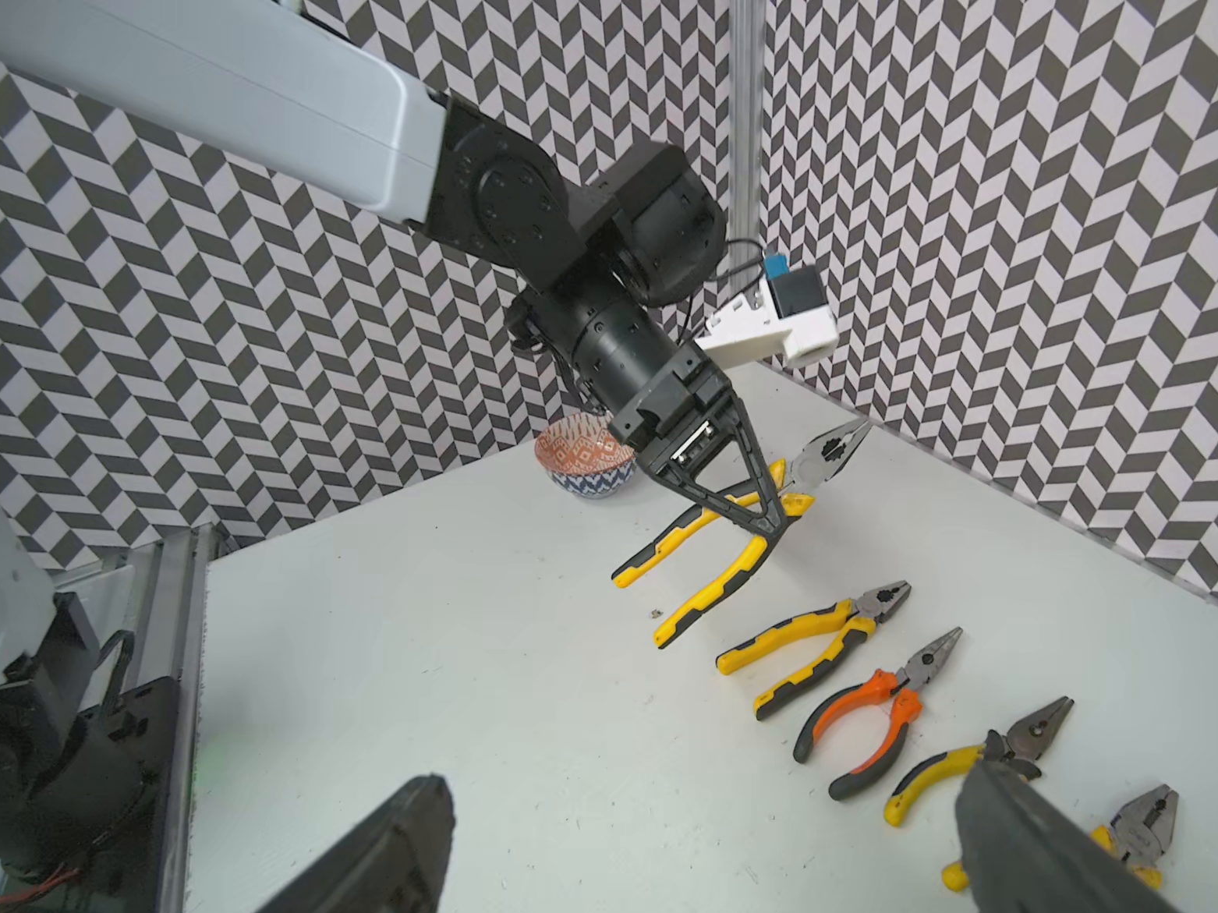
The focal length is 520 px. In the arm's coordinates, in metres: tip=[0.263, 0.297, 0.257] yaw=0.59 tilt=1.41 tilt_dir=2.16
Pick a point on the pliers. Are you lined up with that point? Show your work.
Pliers: pixel (853, 618)
Going straight down, the gripper lands: below the picture
Error right in the picture ≈ 0.137 m
Error up in the picture ≈ 0.235 m
Picture right, in the arm's axes = (cos(yaw), sin(yaw)) = (cos(0.59), sin(0.59)) = (0.831, 0.556)
Picture up, in the arm's axes = (-sin(yaw), cos(yaw)) = (-0.556, 0.831)
Move = error right × picture right + error up × picture up = 0.137 × (0.831, 0.556) + 0.235 × (-0.556, 0.831) = (-0.017, 0.271) m
New position = tip + move = (0.263, 0.297) + (-0.017, 0.271) = (0.246, 0.568) m
Distance to move = √((-0.017)² + 0.271²) = 0.272 m
Lined up (within 0.02 m)? 0.272 ≥ 0.02, so no
